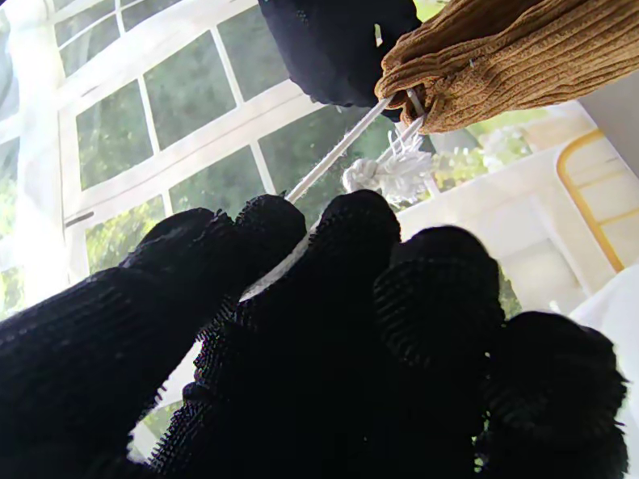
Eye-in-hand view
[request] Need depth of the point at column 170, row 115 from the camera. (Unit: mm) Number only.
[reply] 789
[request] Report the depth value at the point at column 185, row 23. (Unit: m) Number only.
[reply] 0.859
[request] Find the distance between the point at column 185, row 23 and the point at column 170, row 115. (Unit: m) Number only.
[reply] 0.210
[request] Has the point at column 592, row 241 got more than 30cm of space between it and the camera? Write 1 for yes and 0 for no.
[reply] 1
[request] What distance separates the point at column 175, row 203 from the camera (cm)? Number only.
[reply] 71.2
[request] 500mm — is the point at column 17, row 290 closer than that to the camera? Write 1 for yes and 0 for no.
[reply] 0
